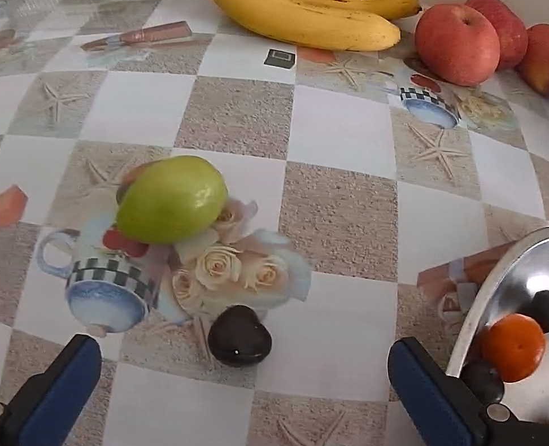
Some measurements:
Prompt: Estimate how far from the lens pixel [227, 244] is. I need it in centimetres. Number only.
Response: 17.6

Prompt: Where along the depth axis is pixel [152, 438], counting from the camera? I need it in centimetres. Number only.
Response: 13.1

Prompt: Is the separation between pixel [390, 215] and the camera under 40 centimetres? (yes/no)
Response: Yes.

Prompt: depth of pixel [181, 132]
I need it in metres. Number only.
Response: 0.201

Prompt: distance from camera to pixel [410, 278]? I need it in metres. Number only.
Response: 0.177

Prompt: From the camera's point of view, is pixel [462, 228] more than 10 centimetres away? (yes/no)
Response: Yes.

